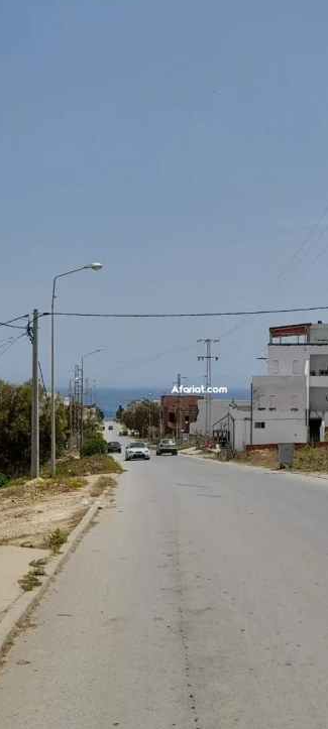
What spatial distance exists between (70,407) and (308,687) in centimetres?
7323

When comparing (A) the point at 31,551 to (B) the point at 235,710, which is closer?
(B) the point at 235,710

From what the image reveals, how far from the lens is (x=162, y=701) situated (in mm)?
5814

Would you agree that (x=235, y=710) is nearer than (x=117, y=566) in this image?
Yes

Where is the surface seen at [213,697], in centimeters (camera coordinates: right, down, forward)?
(35, 238, 586)

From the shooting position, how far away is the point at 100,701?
584cm

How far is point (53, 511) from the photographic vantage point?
753 inches

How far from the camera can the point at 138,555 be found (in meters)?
12.6

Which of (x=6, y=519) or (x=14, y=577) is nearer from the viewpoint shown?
(x=14, y=577)

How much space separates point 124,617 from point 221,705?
9.32 feet

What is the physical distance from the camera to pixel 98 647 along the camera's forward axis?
23.7 ft

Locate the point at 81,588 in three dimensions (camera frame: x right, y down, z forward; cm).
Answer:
(-101, 273, 1004)

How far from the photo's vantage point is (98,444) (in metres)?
60.4

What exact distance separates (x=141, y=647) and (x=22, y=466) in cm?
3916

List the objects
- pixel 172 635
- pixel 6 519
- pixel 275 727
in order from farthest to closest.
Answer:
pixel 6 519, pixel 172 635, pixel 275 727

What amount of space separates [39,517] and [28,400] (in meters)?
26.5

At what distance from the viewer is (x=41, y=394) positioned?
1791 inches

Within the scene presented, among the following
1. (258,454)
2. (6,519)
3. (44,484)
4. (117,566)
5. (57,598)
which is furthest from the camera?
(258,454)

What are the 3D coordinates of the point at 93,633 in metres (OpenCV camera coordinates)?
(-0.67, 2.55, 7.76)

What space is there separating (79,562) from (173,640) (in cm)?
482

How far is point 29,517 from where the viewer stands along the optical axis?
18135mm

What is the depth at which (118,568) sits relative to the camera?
11424mm

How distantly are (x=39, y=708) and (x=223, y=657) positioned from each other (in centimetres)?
174
